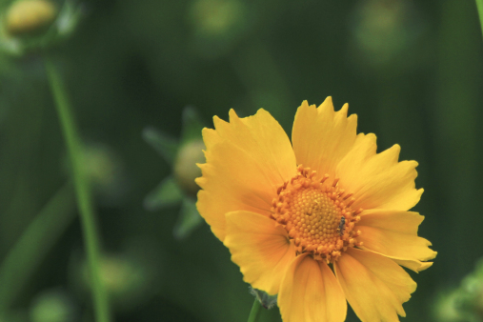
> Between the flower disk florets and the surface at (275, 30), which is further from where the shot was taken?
surface at (275, 30)
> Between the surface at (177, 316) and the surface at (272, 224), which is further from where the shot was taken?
surface at (177, 316)
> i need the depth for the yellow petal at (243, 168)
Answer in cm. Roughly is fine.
18
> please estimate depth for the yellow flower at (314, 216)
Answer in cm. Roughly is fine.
18
